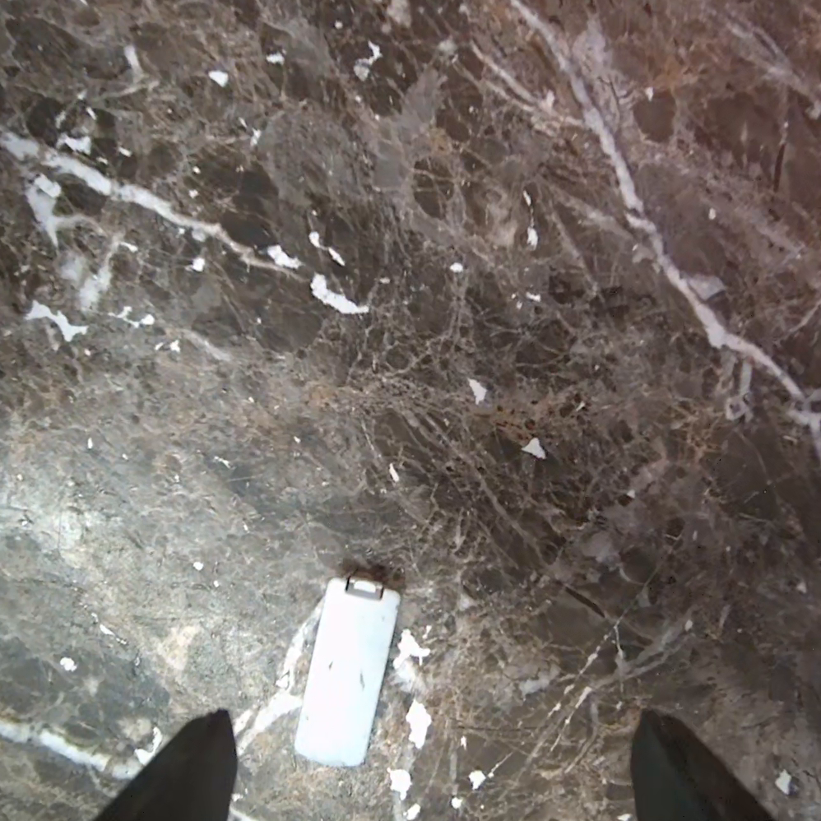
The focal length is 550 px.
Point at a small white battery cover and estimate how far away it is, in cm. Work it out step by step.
Pixel: (349, 672)
Endpoints: (325, 765), (367, 578)
Size in the image = sqrt((367 - 325)^2 + (765 - 578)^2) = 192 px
True size ≈ 6.3 cm
Depth = focal length * true size / size in the image = 550 * 6.3 / 192 = 18.0 cm
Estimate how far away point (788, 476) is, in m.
0.205
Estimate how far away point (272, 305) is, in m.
0.191
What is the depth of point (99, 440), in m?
0.187
